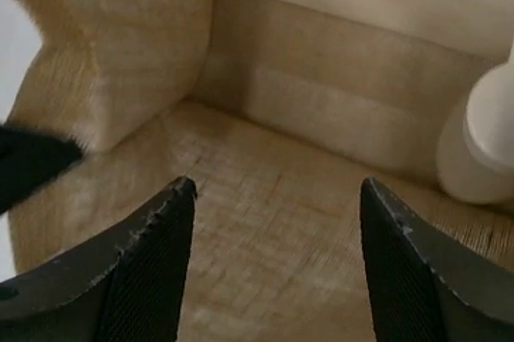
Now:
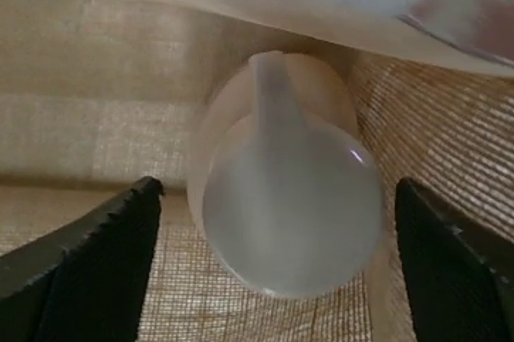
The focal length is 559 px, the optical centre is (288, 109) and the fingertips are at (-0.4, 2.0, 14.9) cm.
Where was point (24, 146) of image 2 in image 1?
[317, 122]
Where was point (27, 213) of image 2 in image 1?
[310, 162]
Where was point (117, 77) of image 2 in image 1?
[392, 90]
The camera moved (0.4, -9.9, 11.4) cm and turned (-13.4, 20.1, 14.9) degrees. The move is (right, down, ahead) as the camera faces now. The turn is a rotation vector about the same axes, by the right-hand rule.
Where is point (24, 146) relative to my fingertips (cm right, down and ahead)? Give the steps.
Same point in image 1: (317, 122)
Lens distortion: small
Without the rotation = (317, 122) rotated by (13.4, -20.1, -14.9) degrees = (100, 6)
Shift in y = 6 - 146 = -140 px
Pixels from centre = 6 - 109 = -103 px
Depth = (focal length · move down - pixels from centre · move ahead) / shift = (559 · (-9.9) - (-103) · 11.4) / (-140) = (-5534.1 - (-1174.2)) / (-140) = -4359.9 / (-140) = 31.1 cm
Right of the camera = (x - centre x) · depth / focal length = (24 - 288) · 31.1 / 559 = -14.7 cm
Down from the camera = (y - centre y) · depth / focal length = (146 - 109) · 31.1 / 559 = 2.1 cm
From the fingertips = (right, down, depth) - fingertips = (-14.7, 2.1, 31.1) - (-0.4, 2.0, 14.9) = (-14.3, 0.1, 16.2) cm
Between the fingers? no
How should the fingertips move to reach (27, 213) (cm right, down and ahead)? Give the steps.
Same point in image 1: (310, 162)
Lens distortion: small
Without the rotation = (310, 162) rotated by (13.4, -20.1, -14.9) degrees = (105, 49)
Shift in y = 49 - 213 = -164 px
Pixels from centre = 49 - 109 = -60 px
Depth = (focal length · move down - pixels from centre · move ahead) / shift = (559 · (-9.9) - (-60) · 11.4) / (-164) = (-5534.1 - (-684)) / (-164) = -4850.1 / (-164) = 29.6 cm
Right of the camera = (x - centre x) · depth / focal length = (27 - 288) · 29.6 / 559 = -13.8 cm
Down from the camera = (y - centre y) · depth / focal length = (213 - 109) · 29.6 / 559 = 5.5 cm
From the fingertips = (right, down, depth) - fingertips = (-13.8, 5.5, 29.6) - (-0.4, 2.0, 14.9) = (-13.4, 3.5, 14.7) cm
Between the fingers? no
